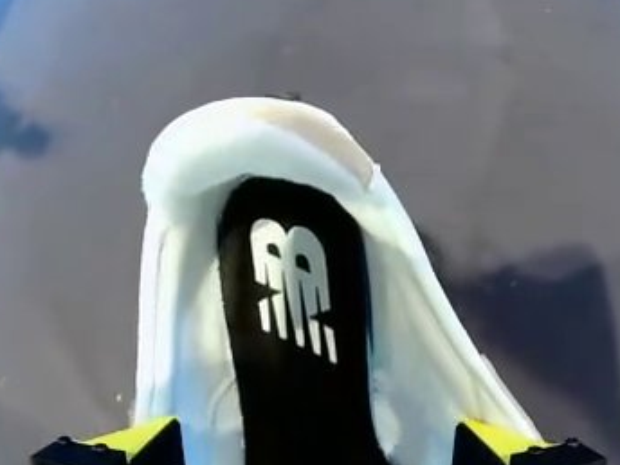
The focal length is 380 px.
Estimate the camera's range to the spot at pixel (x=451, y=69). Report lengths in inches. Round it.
Maybe 8 inches.
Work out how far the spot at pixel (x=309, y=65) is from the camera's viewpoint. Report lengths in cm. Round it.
The depth is 21 centimeters.
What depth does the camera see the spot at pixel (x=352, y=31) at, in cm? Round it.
Around 21 centimeters.
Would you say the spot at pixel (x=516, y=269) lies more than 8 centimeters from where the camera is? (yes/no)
yes
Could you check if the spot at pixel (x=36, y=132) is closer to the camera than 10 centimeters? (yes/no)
no
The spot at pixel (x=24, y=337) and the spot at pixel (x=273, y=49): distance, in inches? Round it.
Best guess: 10 inches.
